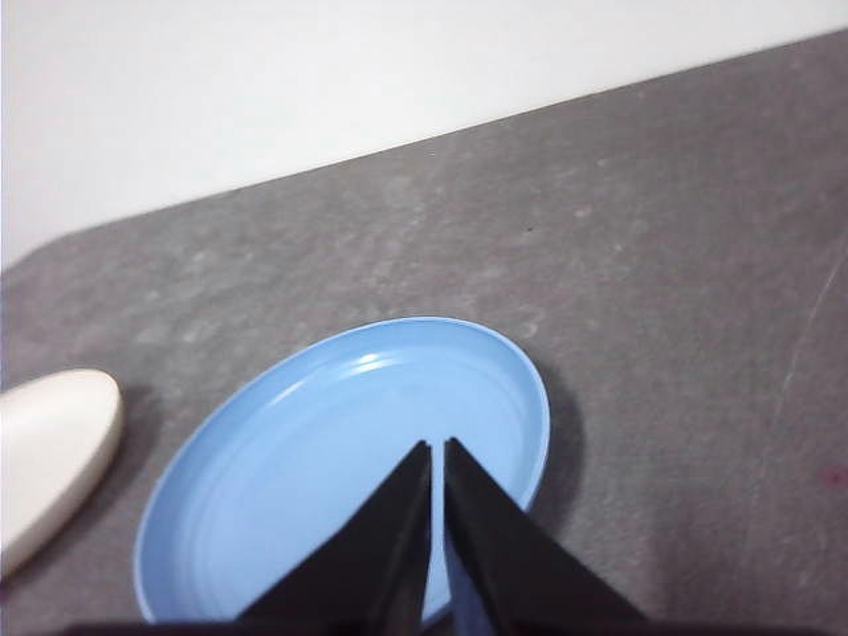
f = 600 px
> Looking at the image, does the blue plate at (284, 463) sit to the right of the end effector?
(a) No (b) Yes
a
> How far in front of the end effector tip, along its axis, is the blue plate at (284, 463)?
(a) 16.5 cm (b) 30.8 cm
a
